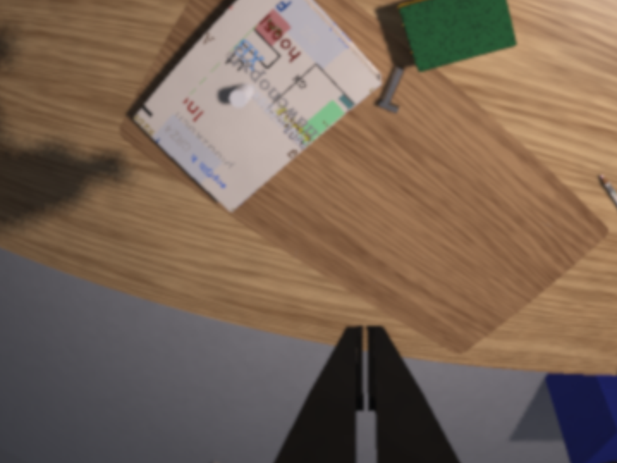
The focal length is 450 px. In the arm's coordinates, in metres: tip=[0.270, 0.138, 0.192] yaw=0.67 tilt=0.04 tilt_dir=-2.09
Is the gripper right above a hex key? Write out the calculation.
Hex key: at (392, 90)
Where the gripper would land: (373, 92)
Gap right in the picture ≈ 0.017 m
Gap up in the picture ≈ 0.005 m
Picture right, in the arm's axes = (cos(yaw), sin(yaw)) = (cos(0.67), sin(0.67)) = (0.784, 0.621)
Picture up, in the arm's axes = (-sin(yaw), cos(yaw)) = (-0.621, 0.784)
Move = gap right · picture right + gap up · picture up = 0.017 · (0.784, 0.621) + 0.005 · (-0.621, 0.784) = (0.010, 0.014) m
Goal = tip + move = (0.270, 0.138) + (0.010, 0.014) = (0.280, 0.152) m
Distance to move = √(0.010² + 0.014²) = 0.017 m
Lined up (within 0.02 m)? 0.017 < 0.02, so yes
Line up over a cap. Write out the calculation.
Cap: at (241, 95)
Where the gripper would land: (373, 92)
Gap right in the picture ≈ -0.103 m
Gap up in the picture ≈ 0.014 m
Picture right, in the arm's axes = (cos(yaw), sin(yaw)) = (cos(0.67), sin(0.67)) = (0.784, 0.621)
Picture up, in the arm's axes = (-sin(yaw), cos(yaw)) = (-0.621, 0.784)
Move = gap right · picture right + gap up · picture up = -0.103 · (0.784, 0.621) + 0.014 · (-0.621, 0.784) = (-0.089, -0.053) m
Goal = tip + move = (0.270, 0.138) + (-0.089, -0.053) = (0.181, 0.085) m
Distance to move = √((-0.089)² + (-0.053)²) = 0.104 m
Already lined up (within 0.02 m)? 0.104 ≥ 0.02, so no
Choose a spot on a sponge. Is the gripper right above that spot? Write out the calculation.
Sponge: at (458, 24)
Where the gripper would land: (373, 92)
Gap right in the picture ≈ 0.067 m
Gap up in the picture ≈ 0.065 m
Picture right, in the arm's axes = (cos(yaw), sin(yaw)) = (cos(0.67), sin(0.67)) = (0.784, 0.621)
Picture up, in the arm's axes = (-sin(yaw), cos(yaw)) = (-0.621, 0.784)
Move = gap right · picture right + gap up · picture up = 0.067 · (0.784, 0.621) + 0.065 · (-0.621, 0.784) = (0.012, 0.093) m
Goal = tip + move = (0.270, 0.138) + (0.012, 0.093) = (0.282, 0.231) m
Distance to move = √(0.012² + 0.093²) = 0.094 m
Lined up (within 0.02 m)? 0.094 ≥ 0.02, so no
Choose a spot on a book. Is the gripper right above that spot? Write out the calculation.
Book: at (281, 78)
Where the gripper would land: (373, 92)
Gap right in the picture ≈ -0.074 m
Gap up in the picture ≈ 0.022 m
Picture right, in the arm's axes = (cos(yaw), sin(yaw)) = (cos(0.67), sin(0.67)) = (0.784, 0.621)
Picture up, in the arm's axes = (-sin(yaw), cos(yaw)) = (-0.621, 0.784)
Move = gap right · picture right + gap up · picture up = -0.074 · (0.784, 0.621) + 0.022 · (-0.621, 0.784) = (-0.072, -0.029) m
Goal = tip + move = (0.270, 0.138) + (-0.072, -0.029) = (0.198, 0.109) m
Distance to move = √((-0.072)² + (-0.029)²) = 0.078 m
Lined up (within 0.02 m)? 0.078 ≥ 0.02, so no
